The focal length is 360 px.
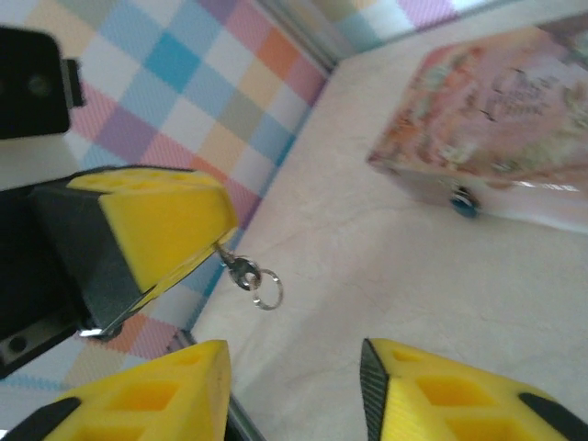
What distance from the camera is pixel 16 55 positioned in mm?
138

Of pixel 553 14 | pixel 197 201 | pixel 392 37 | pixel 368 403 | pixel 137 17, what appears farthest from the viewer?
pixel 392 37

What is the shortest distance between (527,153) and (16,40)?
1.122ft

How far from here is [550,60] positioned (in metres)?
0.322

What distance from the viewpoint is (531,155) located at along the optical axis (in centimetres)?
29.4

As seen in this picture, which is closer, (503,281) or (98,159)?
(503,281)

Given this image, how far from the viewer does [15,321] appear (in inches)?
5.24

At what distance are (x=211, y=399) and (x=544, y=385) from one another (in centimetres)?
31.7

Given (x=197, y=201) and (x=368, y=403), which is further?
(x=197, y=201)

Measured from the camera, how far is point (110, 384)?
0.227 ft

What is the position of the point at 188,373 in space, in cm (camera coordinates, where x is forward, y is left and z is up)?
(7.2, 2.0, -3.1)

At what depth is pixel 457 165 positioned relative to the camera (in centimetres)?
34.3

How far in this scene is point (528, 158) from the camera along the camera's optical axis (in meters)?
0.294

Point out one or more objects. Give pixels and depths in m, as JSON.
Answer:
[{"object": "tin", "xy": [496, 119], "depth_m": 0.335}, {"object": "blue padlock", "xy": [462, 203], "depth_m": 0.368}, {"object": "key", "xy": [241, 268], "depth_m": 0.130}]

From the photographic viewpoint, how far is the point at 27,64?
0.142 meters

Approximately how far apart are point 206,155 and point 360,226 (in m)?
0.407

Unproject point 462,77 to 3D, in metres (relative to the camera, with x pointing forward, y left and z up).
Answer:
(0.395, -0.191, 0.159)

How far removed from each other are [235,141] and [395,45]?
0.383m
